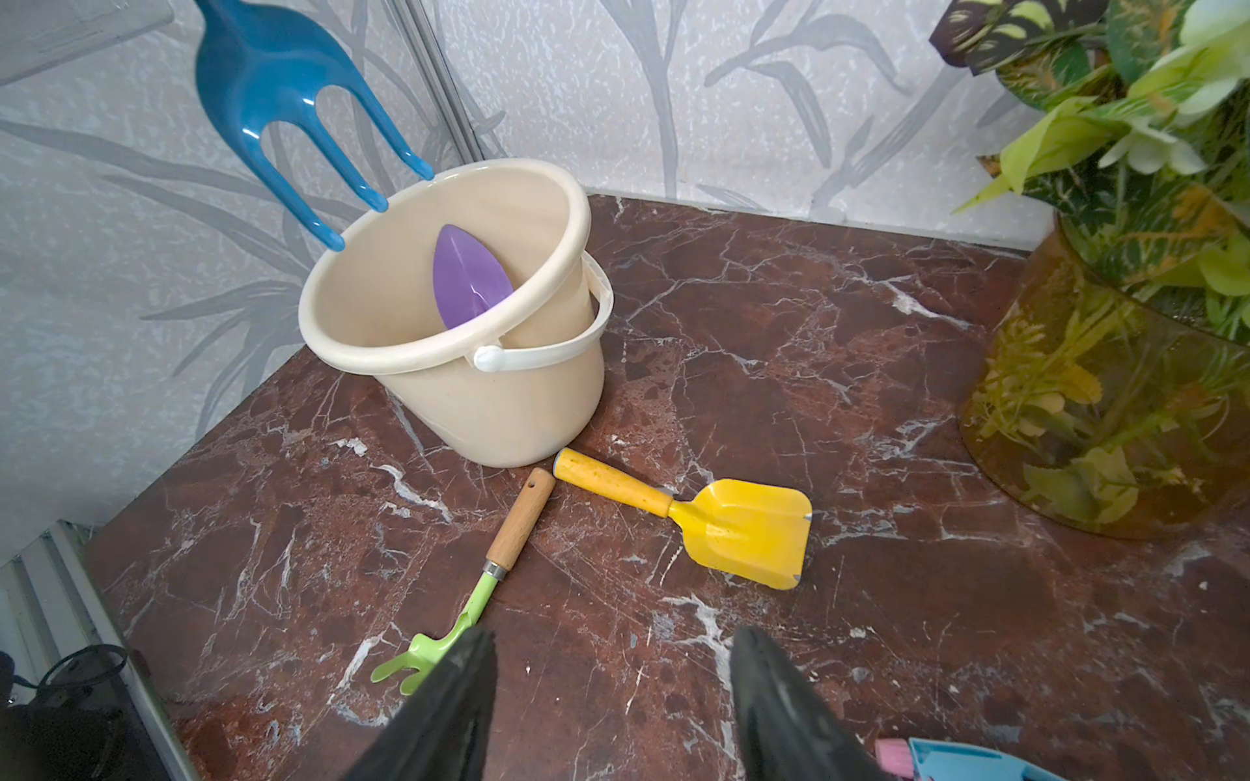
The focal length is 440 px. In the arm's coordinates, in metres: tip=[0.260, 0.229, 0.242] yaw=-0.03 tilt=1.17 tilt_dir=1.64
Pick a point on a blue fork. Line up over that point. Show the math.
Blue fork: at (267, 60)
Where the gripper would land: (699, 735)
Gap right in the image ≈ -0.156 m
Gap up in the image ≈ 0.230 m
Image right, in the arm's axes = (cos(yaw), sin(yaw)) = (cos(-0.03), sin(-0.03)) = (1.000, -0.030)
Image up, in the arm's axes = (-sin(yaw), cos(yaw)) = (0.030, 1.000)
Move = gap right × image right + gap up × image up = -0.156 × (1.000, -0.030) + 0.230 × (0.030, 1.000) = (-0.149, 0.235) m
Target = tip + move = (0.260, 0.229) + (-0.149, 0.235) = (0.111, 0.464) m
Length of the move = √((-0.149)² + 0.235²) = 0.278 m
Already lined up (within 0.02 m)? 0.278 ≥ 0.02, so no
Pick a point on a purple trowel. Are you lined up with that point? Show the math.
Purple trowel: at (471, 280)
Where the gripper would land: (699, 735)
Gap right in the image ≈ -0.165 m
Gap up in the image ≈ 0.317 m
Image right, in the arm's axes = (cos(yaw), sin(yaw)) = (cos(-0.03), sin(-0.03)) = (1.000, -0.030)
Image up, in the arm's axes = (-sin(yaw), cos(yaw)) = (0.030, 1.000)
Move = gap right × image right + gap up × image up = -0.165 × (1.000, -0.030) + 0.317 × (0.030, 1.000) = (-0.155, 0.322) m
Target = tip + move = (0.260, 0.229) + (-0.155, 0.322) = (0.105, 0.551) m
Length of the move = √((-0.155)² + 0.322²) = 0.357 m
Lined up (within 0.02 m)? 0.357 ≥ 0.02, so no
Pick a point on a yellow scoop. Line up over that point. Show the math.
Yellow scoop: at (744, 524)
Where the gripper would land: (699, 735)
Gap right in the image ≈ 0.048 m
Gap up in the image ≈ 0.113 m
Image right, in the arm's axes = (cos(yaw), sin(yaw)) = (cos(-0.03), sin(-0.03)) = (1.000, -0.030)
Image up, in the arm's axes = (-sin(yaw), cos(yaw)) = (0.030, 1.000)
Move = gap right × image right + gap up × image up = 0.048 × (1.000, -0.030) + 0.113 × (0.030, 1.000) = (0.051, 0.112) m
Target = tip + move = (0.260, 0.229) + (0.051, 0.112) = (0.311, 0.341) m
Length of the move = √(0.051² + 0.112²) = 0.123 m
Already lined up (within 0.02 m)? 0.123 ≥ 0.02, so no
